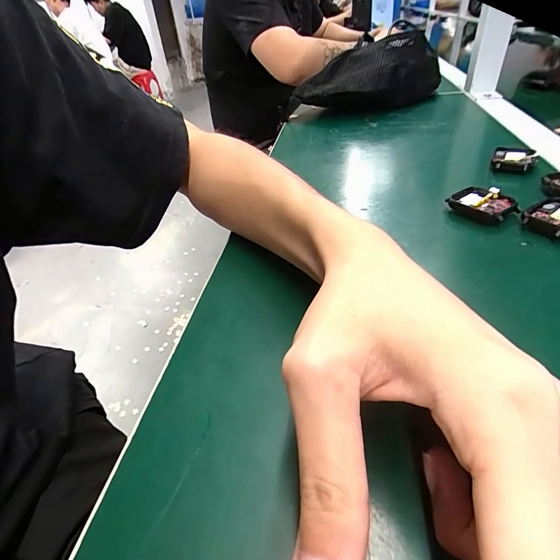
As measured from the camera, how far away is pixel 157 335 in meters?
1.248

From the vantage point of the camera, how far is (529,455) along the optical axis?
0.261ft

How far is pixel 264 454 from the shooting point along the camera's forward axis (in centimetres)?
14.7

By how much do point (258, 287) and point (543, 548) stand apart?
0.621 feet

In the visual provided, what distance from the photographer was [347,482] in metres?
0.098

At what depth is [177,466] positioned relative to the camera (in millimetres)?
149

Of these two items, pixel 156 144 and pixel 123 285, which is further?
pixel 123 285

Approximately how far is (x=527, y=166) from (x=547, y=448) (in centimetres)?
33.6

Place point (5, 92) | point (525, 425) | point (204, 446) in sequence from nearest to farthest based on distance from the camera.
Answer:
point (525, 425), point (204, 446), point (5, 92)

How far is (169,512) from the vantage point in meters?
0.135

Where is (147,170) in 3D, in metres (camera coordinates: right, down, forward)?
(-0.109, -0.090, 0.282)

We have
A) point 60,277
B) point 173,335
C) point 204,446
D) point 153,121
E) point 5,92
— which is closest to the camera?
point 204,446

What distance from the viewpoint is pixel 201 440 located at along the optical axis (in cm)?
15.7

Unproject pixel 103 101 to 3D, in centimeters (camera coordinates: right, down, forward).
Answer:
(-12.7, -12.8, 24.5)

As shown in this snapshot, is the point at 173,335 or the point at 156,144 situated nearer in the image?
the point at 156,144

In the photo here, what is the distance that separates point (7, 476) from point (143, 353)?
0.983 m

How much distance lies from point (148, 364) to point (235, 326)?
3.545ft

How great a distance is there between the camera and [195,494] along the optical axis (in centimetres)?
13.9

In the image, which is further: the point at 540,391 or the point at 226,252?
the point at 226,252

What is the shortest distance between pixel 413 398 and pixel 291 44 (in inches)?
41.12

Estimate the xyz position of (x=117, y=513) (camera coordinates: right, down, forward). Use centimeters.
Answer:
(-6.6, 9.5, 13.8)

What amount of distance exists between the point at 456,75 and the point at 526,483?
101.9 centimetres

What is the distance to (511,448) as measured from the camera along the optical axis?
0.081 meters
